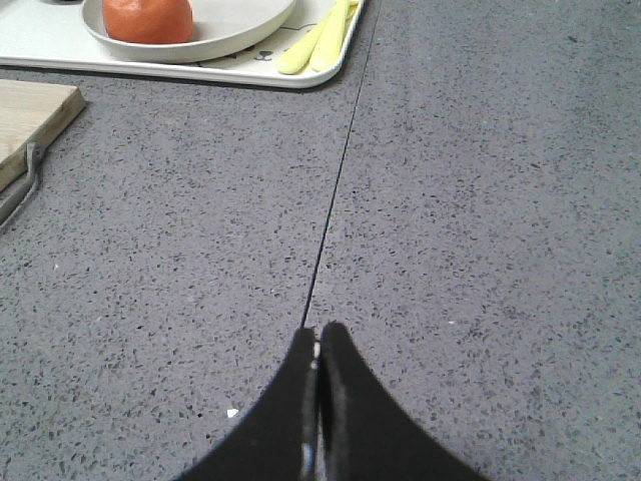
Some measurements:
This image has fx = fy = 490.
point (262, 458) vs point (294, 159) closest = Point (262, 458).
point (164, 116) or point (446, 165) nearer camera = Point (446, 165).
depth of point (600, 59) = 40 centimetres.
depth to point (369, 303) = 26 centimetres.
dist point (446, 165) to point (600, 59) = 19 centimetres.
point (593, 28) distance from lens = 44 centimetres.
spatial distance point (369, 303) to point (593, 28) = 35 centimetres.
